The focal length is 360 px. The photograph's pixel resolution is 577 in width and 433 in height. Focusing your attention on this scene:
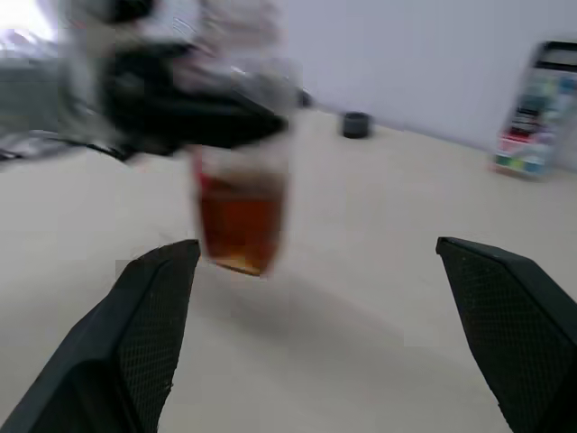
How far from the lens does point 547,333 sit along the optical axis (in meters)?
0.062

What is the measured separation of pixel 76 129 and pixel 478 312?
236 mm

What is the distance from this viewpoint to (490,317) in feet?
0.255

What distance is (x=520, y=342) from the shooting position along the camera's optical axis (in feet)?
0.223

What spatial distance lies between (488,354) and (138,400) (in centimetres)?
7.4

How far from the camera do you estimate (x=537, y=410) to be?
6.4 cm

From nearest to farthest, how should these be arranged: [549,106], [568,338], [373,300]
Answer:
[568,338]
[373,300]
[549,106]

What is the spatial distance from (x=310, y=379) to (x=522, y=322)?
21.9cm

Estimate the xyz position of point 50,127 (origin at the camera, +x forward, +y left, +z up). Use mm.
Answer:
(222, 148, 58)

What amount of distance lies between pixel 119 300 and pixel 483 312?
0.257 feet

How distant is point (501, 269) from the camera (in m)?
0.074

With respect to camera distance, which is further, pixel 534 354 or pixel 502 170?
pixel 502 170

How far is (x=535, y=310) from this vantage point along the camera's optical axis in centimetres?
6.5

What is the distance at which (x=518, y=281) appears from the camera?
0.070 metres

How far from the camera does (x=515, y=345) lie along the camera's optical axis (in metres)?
0.070

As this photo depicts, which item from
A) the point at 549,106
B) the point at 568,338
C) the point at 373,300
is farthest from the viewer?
the point at 549,106

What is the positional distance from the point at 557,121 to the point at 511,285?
0.594 m

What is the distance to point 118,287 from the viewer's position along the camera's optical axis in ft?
0.228

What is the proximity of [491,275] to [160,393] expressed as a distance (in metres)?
0.075

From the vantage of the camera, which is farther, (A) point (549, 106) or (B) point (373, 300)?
(A) point (549, 106)

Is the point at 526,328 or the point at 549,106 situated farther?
the point at 549,106

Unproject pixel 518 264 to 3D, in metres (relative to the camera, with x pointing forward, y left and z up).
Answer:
(0.074, -0.050, -0.010)

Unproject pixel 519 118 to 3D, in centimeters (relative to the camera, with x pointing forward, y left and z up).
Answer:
(54.2, -36.9, 15.6)
